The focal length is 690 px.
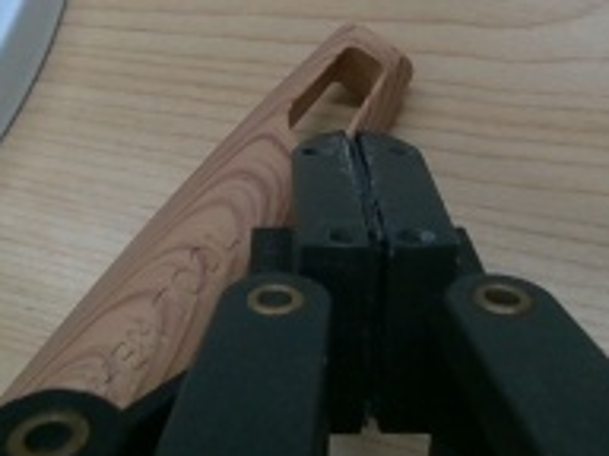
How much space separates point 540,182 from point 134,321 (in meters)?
0.070

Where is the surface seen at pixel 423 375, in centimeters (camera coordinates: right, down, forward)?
(1.4, 1.7, 8.2)

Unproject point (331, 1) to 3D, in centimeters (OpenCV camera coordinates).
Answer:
(0.6, -4.7, 14.0)

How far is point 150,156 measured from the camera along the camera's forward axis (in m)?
0.132

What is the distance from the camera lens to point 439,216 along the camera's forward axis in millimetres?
81

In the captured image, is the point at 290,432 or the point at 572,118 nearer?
the point at 290,432

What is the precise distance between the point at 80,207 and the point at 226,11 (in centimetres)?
5.2

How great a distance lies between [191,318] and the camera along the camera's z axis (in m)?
0.090

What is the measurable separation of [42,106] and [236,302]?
9.0 centimetres

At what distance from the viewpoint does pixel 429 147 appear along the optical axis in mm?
123

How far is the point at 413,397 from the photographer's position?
0.083 metres

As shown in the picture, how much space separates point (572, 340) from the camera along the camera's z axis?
0.067m

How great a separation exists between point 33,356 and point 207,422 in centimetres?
7.2

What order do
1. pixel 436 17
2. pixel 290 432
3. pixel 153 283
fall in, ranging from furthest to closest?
1. pixel 436 17
2. pixel 153 283
3. pixel 290 432

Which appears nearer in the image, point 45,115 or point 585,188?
point 585,188

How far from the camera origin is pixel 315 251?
7.7 centimetres

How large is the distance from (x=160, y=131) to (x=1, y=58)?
3.6cm

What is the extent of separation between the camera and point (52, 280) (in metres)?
0.124

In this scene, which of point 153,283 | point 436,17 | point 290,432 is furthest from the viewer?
point 436,17

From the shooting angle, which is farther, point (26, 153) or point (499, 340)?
point (26, 153)

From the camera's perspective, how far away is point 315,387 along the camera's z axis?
0.200 ft

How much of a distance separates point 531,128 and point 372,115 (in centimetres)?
3.5

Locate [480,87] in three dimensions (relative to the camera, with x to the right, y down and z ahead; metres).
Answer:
(0.033, -0.026, 0.126)
